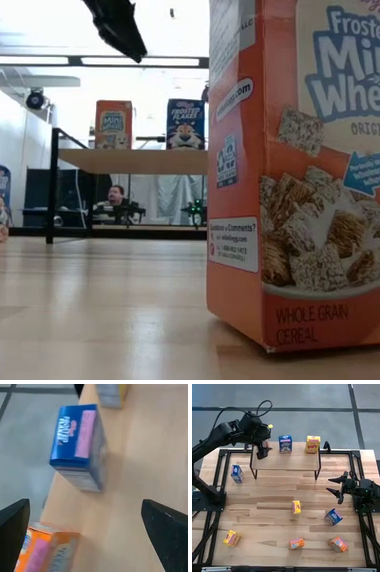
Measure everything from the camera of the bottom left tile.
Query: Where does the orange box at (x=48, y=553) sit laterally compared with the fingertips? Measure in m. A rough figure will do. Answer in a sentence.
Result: The sideways correction needed to align the end effector with the orange box at (x=48, y=553) is 0.03 meters to the left.
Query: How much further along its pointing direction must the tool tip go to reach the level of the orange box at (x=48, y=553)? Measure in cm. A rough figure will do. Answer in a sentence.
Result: Depth-wise, along the approach, the orange box at (x=48, y=553) lies in front of the fingers by 4 centimeters.
